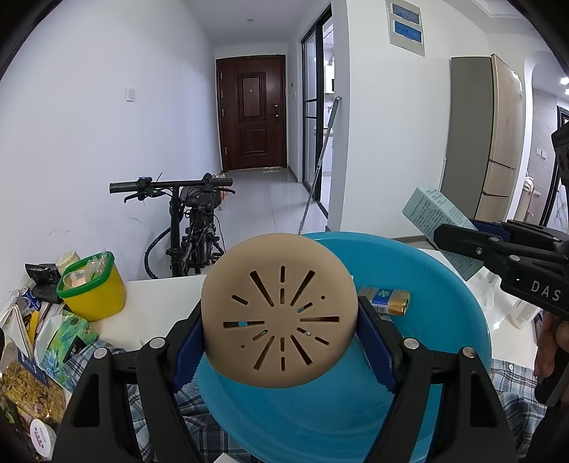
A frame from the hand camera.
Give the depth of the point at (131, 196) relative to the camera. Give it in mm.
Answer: The depth is 544 mm.
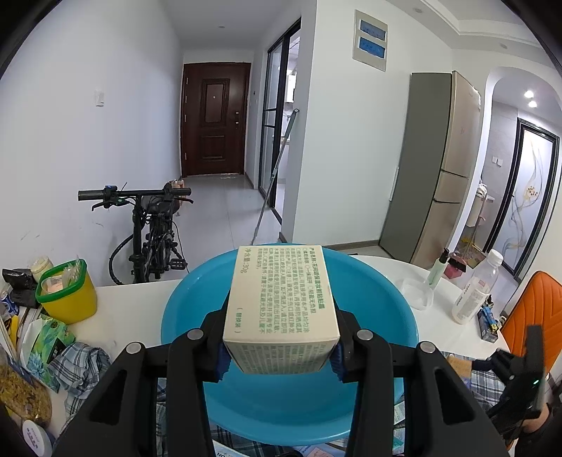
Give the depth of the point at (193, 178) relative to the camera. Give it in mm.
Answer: The depth is 3691 mm.
